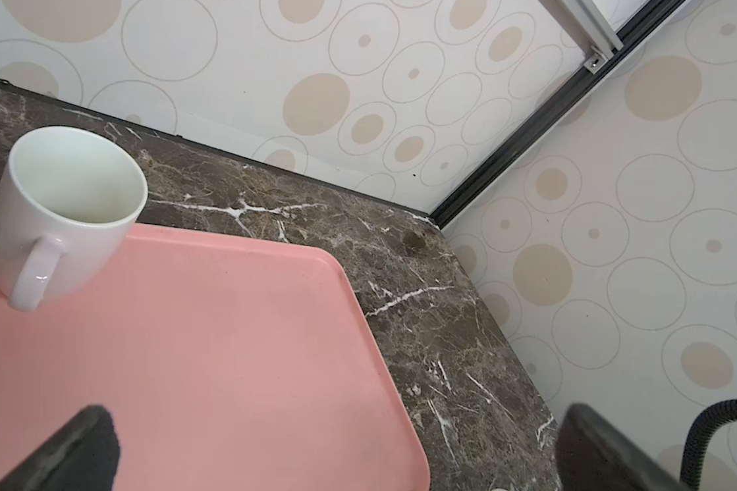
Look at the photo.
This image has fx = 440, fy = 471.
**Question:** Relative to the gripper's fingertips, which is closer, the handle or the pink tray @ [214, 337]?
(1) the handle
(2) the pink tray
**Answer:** (1) the handle

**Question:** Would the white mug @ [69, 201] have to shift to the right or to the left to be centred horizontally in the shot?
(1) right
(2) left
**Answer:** (1) right

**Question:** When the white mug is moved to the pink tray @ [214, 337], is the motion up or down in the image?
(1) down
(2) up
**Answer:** (1) down

